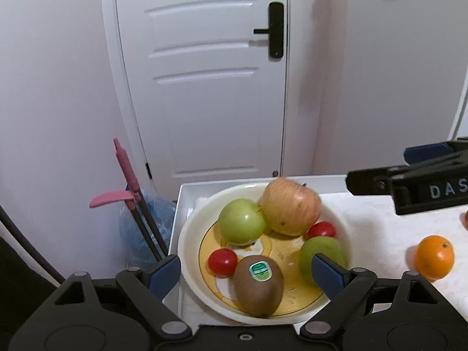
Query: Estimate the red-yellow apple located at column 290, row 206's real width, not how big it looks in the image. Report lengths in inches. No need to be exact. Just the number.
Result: 3
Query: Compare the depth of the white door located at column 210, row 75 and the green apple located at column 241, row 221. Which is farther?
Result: white door
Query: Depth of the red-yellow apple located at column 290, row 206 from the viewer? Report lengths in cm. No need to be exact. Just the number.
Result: 26
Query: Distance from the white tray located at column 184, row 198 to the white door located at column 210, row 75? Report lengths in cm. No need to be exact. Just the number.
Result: 90
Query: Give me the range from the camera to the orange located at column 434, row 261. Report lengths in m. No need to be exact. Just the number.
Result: 0.23
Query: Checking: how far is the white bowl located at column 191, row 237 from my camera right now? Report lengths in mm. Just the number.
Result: 280
